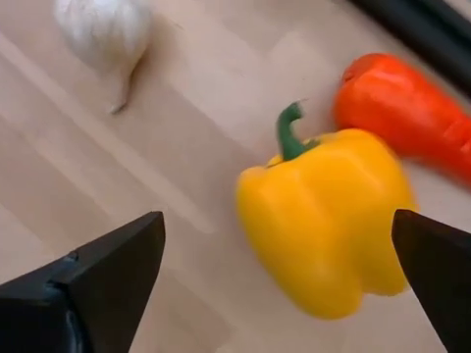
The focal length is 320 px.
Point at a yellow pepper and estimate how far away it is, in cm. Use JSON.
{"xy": [321, 199], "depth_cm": 12.2}
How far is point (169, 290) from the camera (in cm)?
20.9
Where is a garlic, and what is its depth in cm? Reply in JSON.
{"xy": [105, 25], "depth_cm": 15.6}
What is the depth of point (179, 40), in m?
0.19
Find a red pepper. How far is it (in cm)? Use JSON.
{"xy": [391, 103], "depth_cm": 14.2}
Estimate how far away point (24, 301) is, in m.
0.05
